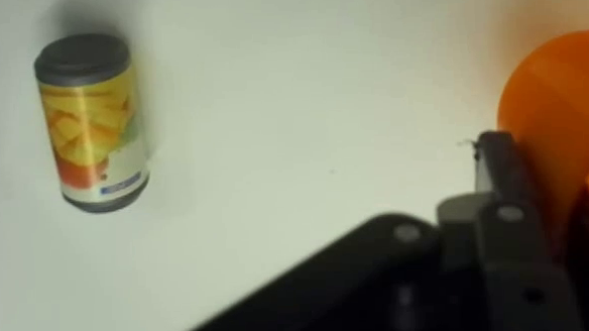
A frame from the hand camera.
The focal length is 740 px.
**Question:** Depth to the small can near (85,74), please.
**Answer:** 21.7 centimetres

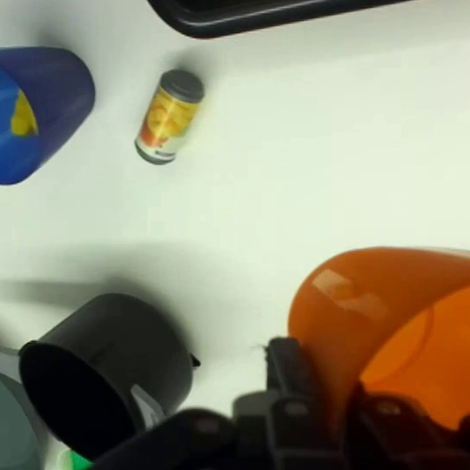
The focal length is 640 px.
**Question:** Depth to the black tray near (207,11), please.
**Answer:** 32.8 centimetres

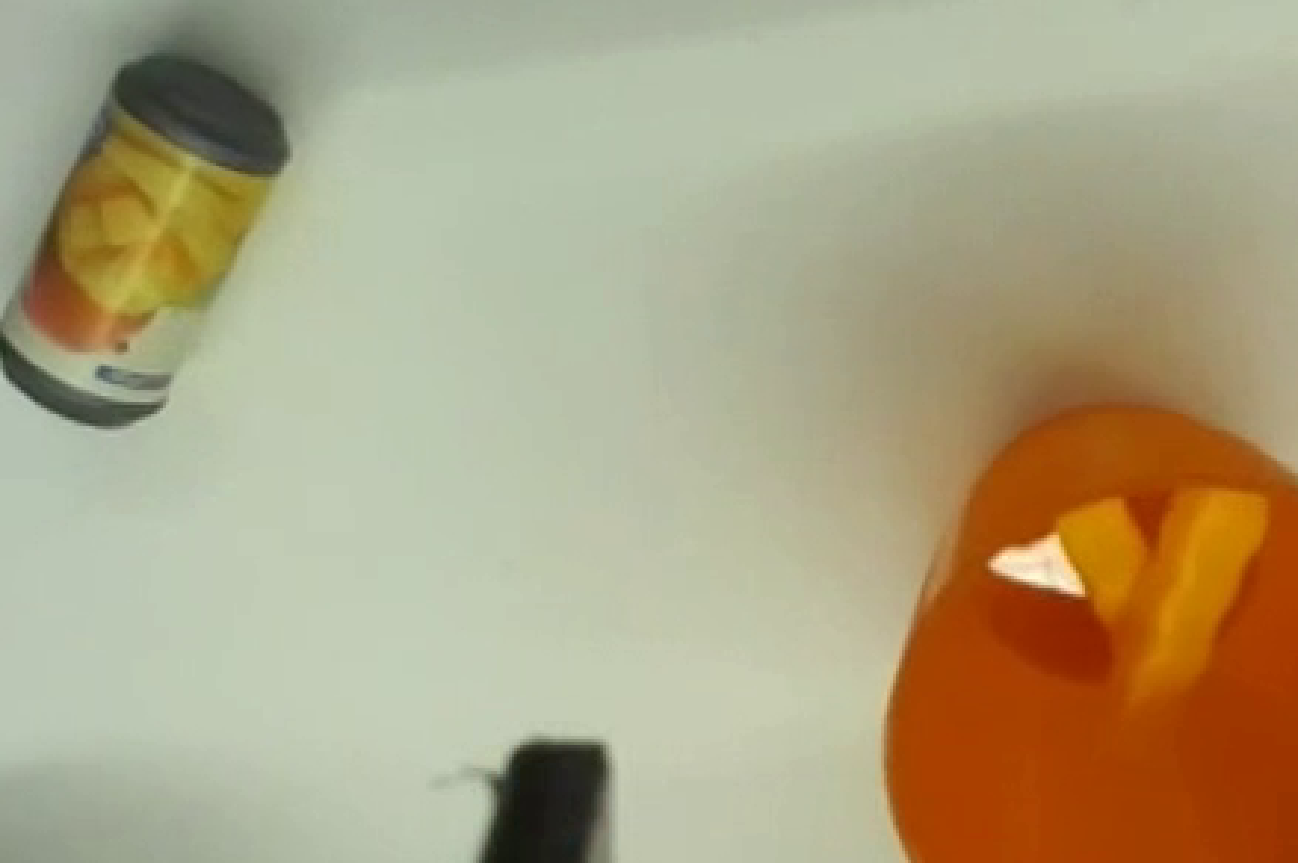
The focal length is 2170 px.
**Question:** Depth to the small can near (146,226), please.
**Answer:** 31.8 centimetres

